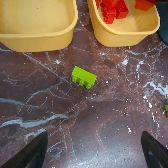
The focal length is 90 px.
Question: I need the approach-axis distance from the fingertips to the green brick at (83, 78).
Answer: Something like 11.1 cm.

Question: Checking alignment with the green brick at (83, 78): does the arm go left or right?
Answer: Looks like left.

